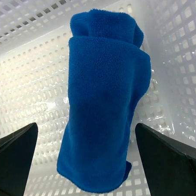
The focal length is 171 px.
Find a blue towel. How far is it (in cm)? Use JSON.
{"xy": [104, 99], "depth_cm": 14.8}
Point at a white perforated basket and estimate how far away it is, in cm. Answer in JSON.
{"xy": [11, 78], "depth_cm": 25.4}
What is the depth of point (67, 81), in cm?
23.1
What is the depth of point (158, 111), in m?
0.209
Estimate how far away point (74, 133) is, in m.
0.162
